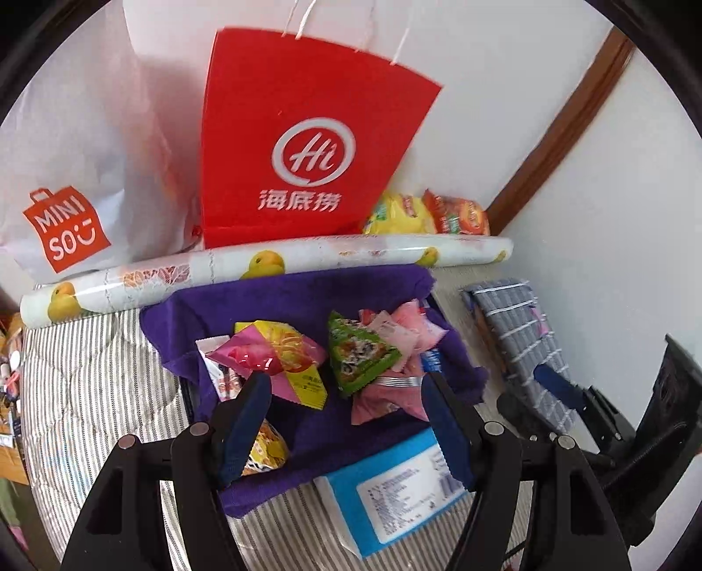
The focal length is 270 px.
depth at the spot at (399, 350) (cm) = 26.5
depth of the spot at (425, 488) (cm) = 19.4
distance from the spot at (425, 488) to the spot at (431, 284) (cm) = 26.4
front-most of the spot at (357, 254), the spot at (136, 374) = spot at (136, 374)
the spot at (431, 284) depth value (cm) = 36.7
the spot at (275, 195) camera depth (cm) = 27.5
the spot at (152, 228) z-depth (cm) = 22.1
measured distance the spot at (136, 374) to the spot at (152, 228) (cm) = 15.4
